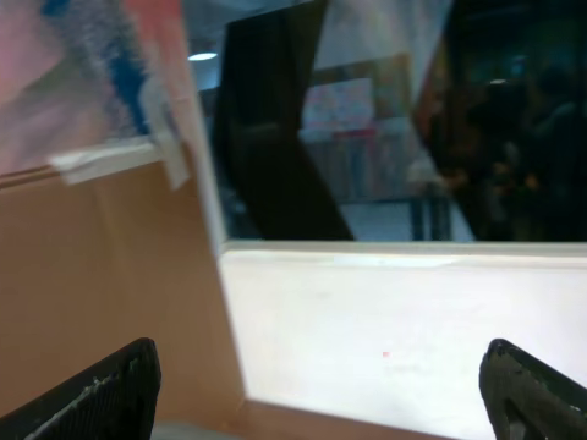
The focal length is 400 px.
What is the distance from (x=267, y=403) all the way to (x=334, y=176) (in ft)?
1.782

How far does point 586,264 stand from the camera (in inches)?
21.58

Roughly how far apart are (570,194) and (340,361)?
0.504 meters

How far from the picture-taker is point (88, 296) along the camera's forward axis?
1.945ft

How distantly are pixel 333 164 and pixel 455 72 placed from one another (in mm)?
255

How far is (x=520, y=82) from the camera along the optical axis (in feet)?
1.868

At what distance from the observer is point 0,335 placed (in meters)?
0.492

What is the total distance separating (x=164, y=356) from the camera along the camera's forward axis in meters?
0.713

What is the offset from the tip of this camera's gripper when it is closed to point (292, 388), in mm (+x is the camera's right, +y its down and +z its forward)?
(-5, 331, 766)

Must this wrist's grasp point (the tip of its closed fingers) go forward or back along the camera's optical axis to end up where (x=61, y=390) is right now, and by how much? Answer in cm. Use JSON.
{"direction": "back", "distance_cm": 2.1}

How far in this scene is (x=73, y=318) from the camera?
0.572 m

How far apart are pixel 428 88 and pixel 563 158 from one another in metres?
0.230

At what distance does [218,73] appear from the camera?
2.573ft

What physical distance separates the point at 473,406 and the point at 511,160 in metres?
0.437

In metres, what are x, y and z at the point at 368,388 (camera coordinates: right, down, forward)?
(0.150, 0.333, 0.775)

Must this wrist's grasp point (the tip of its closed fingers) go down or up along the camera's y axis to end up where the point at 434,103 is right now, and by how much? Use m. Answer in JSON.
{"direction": "up", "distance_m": 0.223}

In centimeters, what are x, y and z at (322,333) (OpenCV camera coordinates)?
(5.8, 22.4, 78.6)

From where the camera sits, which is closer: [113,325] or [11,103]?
[11,103]

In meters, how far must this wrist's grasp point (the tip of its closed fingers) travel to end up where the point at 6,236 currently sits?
0.540

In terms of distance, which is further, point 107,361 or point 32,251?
point 32,251

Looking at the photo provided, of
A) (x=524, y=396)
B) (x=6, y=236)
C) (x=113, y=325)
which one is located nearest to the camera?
(x=524, y=396)

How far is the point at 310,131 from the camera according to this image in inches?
28.95

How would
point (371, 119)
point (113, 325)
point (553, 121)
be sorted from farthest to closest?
point (371, 119) → point (113, 325) → point (553, 121)

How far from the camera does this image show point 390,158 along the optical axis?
685 mm

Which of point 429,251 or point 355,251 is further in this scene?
point 355,251

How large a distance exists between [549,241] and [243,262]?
0.557 metres

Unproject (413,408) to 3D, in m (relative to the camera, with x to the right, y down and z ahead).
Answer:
(0.231, 0.362, 0.744)
